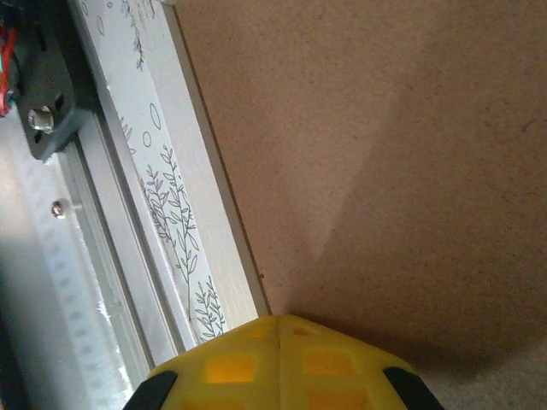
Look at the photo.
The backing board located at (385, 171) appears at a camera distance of 0.08 meters.
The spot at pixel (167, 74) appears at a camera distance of 0.11 meters.
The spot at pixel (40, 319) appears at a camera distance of 0.25 meters.
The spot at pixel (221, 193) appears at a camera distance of 0.11 meters.
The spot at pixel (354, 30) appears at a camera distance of 0.08 meters.
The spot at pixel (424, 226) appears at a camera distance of 0.07 meters.
